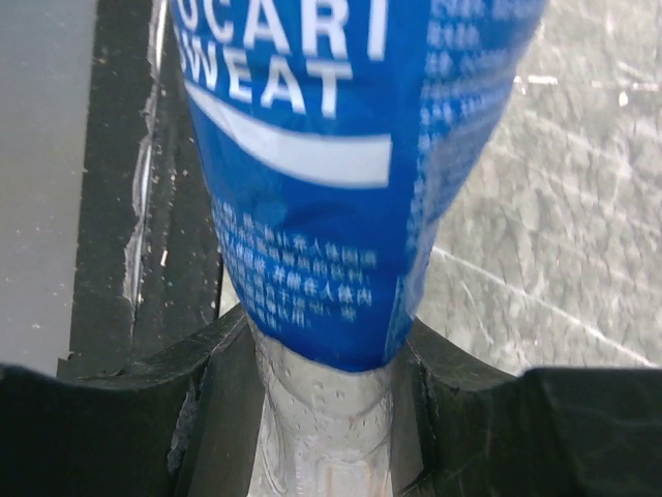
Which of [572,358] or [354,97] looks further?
[572,358]

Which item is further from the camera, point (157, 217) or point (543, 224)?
point (157, 217)

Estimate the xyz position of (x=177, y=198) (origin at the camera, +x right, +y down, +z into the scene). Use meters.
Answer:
(-0.119, -0.035, 0.299)

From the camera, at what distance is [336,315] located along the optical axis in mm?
72

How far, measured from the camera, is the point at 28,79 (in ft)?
1.021

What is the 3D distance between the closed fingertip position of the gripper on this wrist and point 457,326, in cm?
15.6

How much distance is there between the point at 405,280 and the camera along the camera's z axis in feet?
0.235

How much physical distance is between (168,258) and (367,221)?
0.896 feet

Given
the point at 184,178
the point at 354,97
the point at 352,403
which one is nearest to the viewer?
the point at 354,97

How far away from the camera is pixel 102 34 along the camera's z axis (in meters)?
0.301

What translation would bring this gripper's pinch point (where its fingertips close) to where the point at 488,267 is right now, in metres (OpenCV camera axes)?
(0.106, -0.004, 0.122)

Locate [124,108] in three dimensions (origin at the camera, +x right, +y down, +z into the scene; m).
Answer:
(-0.159, -0.103, 0.300)

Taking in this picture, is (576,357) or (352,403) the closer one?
(352,403)

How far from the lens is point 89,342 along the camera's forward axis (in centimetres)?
30.8

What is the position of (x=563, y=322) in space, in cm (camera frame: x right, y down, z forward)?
(14.8, 5.0, 26.6)

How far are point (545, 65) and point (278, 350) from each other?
0.884 ft

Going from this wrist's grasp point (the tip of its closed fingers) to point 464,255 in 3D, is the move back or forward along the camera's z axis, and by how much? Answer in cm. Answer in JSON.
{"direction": "forward", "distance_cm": 12.4}

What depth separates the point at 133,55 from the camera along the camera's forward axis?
29.8cm

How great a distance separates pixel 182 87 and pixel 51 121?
0.110 m

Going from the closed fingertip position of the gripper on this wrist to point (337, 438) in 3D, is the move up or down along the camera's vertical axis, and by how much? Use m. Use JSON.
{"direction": "down", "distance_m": 0.032}

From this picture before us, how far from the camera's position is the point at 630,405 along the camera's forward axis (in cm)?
3.2

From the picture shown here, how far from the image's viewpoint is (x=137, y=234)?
300 mm

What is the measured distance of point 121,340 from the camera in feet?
0.998

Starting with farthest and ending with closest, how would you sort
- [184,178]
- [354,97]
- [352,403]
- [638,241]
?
[184,178], [638,241], [352,403], [354,97]

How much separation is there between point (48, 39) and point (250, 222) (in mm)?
352

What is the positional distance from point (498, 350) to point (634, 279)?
0.320 ft

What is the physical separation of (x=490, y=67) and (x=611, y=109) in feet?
0.837
